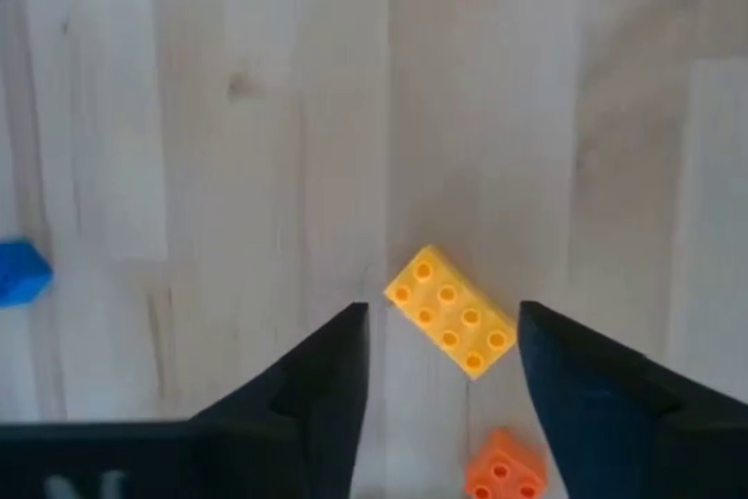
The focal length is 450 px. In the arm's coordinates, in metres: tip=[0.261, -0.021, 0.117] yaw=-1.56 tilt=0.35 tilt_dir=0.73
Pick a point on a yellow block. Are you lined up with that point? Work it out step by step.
Yellow block: at (450, 311)
Where the gripper would land: (476, 260)
Error right in the picture ≈ -0.011 m
Error up in the picture ≈ -0.023 m
Picture right, in the arm's axes = (cos(yaw), sin(yaw)) = (cos(-1.56), sin(-1.56)) = (0.011, -1.000)
Picture up, in the arm's axes = (-sin(yaw), cos(yaw)) = (1.000, 0.011)
Move = error right · picture right + error up · picture up = -0.011 · (0.011, -1.000) + (-0.023) · (1.000, 0.011) = (-0.023, 0.011) m
Target = tip + move = (0.261, -0.021) + (-0.023, 0.011) = (0.238, -0.010) m
Length of the move = √((-0.023)² + 0.011²) = 0.025 m
Lined up (within 0.02 m)? 0.025 ≥ 0.02, so no
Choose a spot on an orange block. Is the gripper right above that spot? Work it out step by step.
Orange block: at (503, 469)
Where the gripper would land: (476, 260)
Error right in the picture ≈ 0.017 m
Error up in the picture ≈ -0.109 m
Picture right, in the arm's axes = (cos(yaw), sin(yaw)) = (cos(-1.56), sin(-1.56)) = (0.011, -1.000)
Picture up, in the arm's axes = (-sin(yaw), cos(yaw)) = (1.000, 0.011)
Move = error right · picture right + error up · picture up = 0.017 · (0.011, -1.000) + (-0.109) · (1.000, 0.011) = (-0.109, -0.018) m
Target = tip + move = (0.261, -0.021) + (-0.109, -0.018) = (0.152, -0.039) m
Length of the move = √((-0.109)² + (-0.018)²) = 0.110 m
Lined up (within 0.02 m)? 0.110 ≥ 0.02, so no
